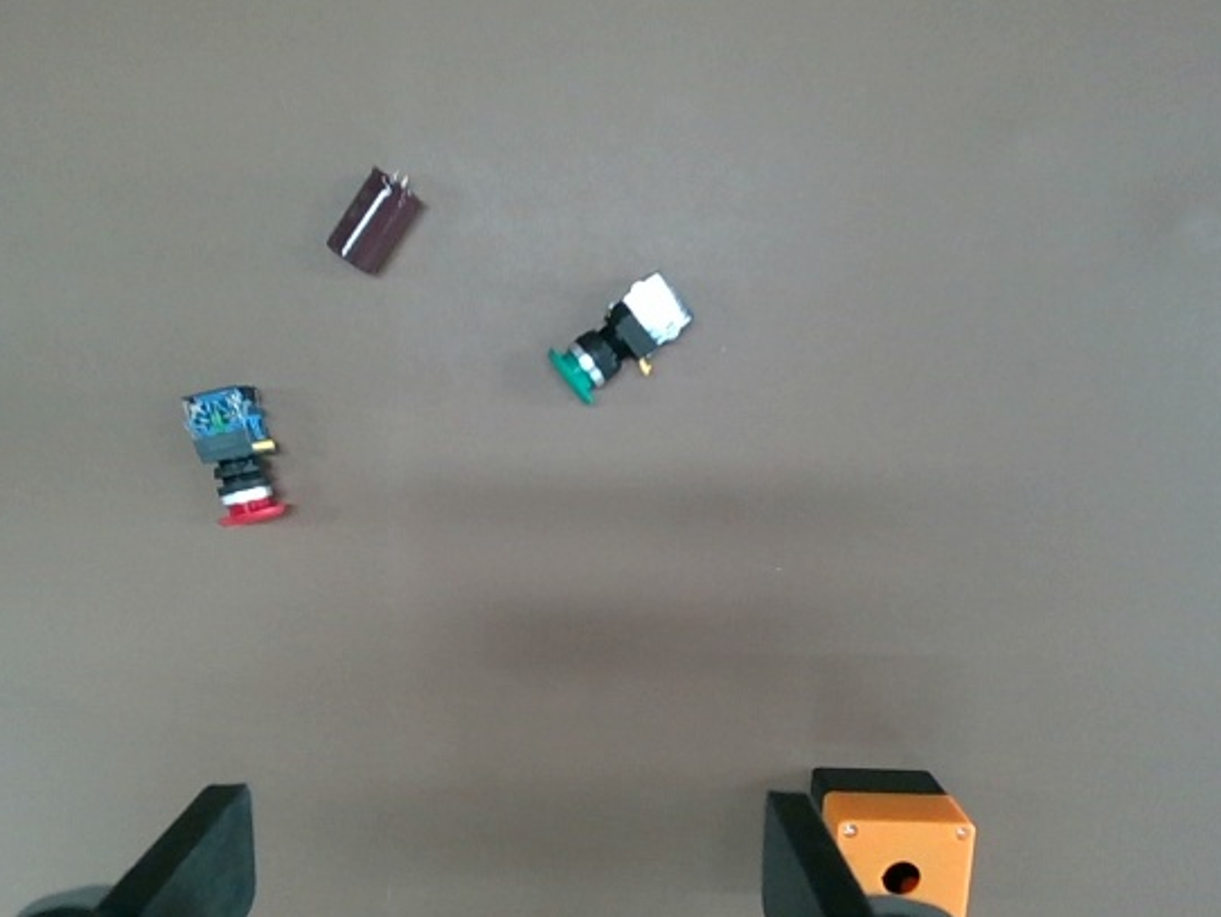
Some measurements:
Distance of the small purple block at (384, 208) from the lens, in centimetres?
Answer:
47.7 centimetres
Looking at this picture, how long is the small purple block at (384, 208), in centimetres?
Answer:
5.3 centimetres
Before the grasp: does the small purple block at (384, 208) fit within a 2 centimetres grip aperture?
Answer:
Nope
